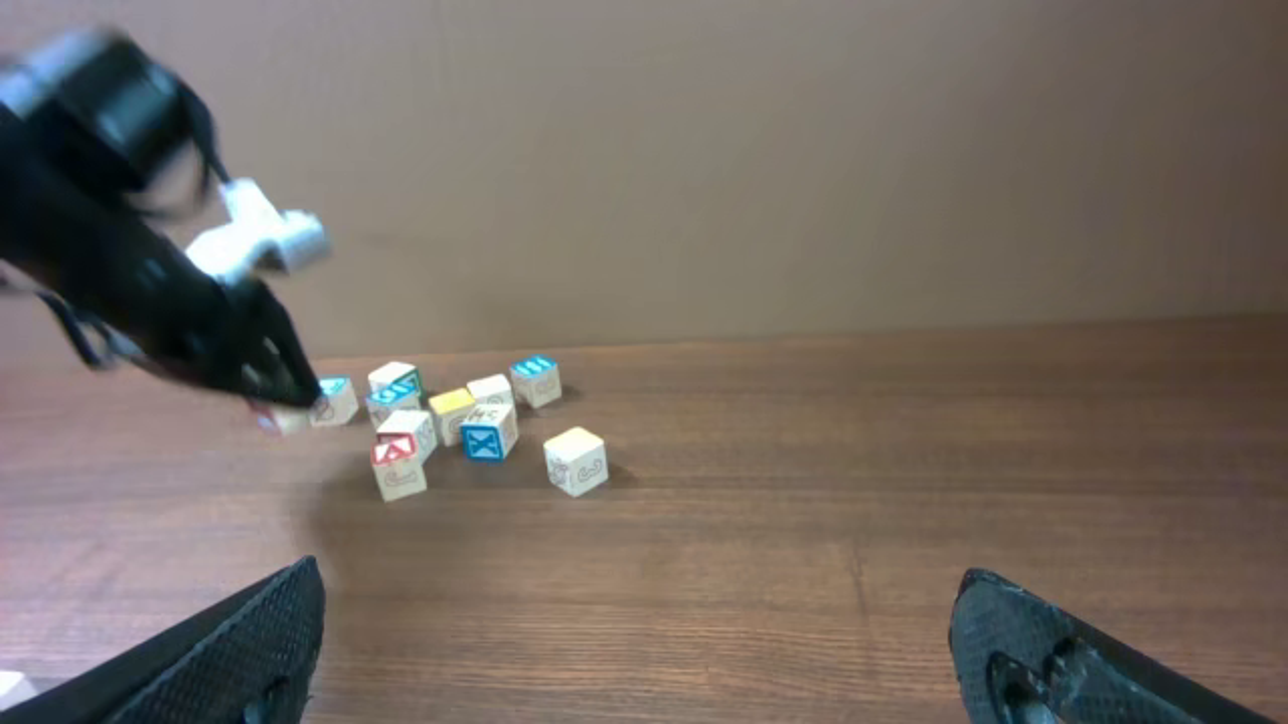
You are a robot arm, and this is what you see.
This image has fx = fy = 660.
What's the length of the vector from the bird cube seen at <574, 449> to the pale cube seen at <395, 455>, in inches?
Answer:
About 4.7 inches
Tell me how wide the pale cube seen at <395, 455> is. Use inches.
Answer:
About 1.2 inches
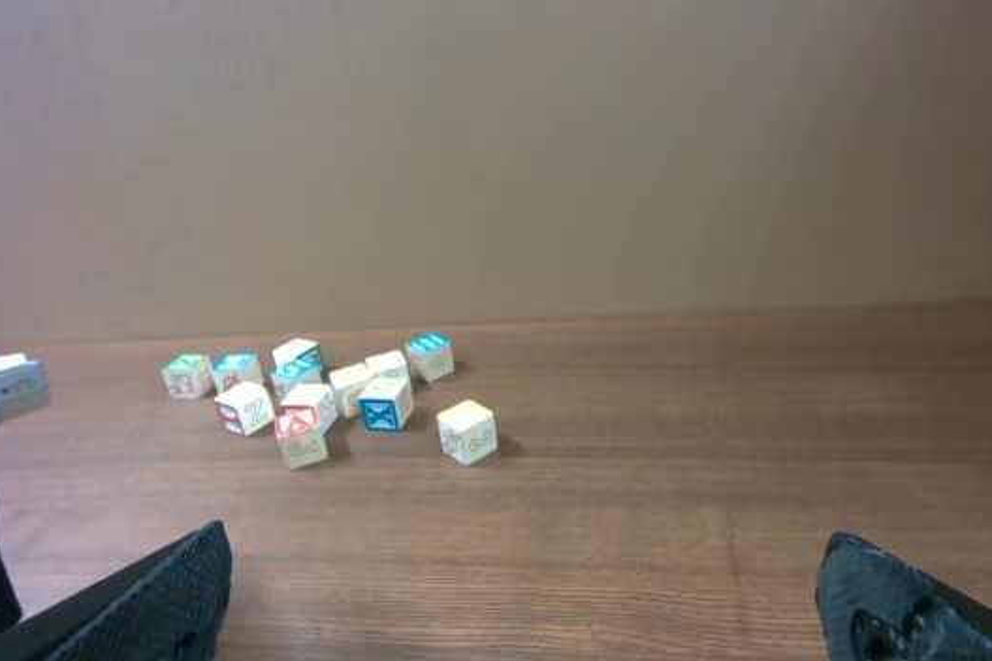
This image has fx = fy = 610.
What's the length of the vector from the bird cube seen at <386, 398> to the pale cube seen at <349, 379>, in inches?
Answer:
About 1.9 inches
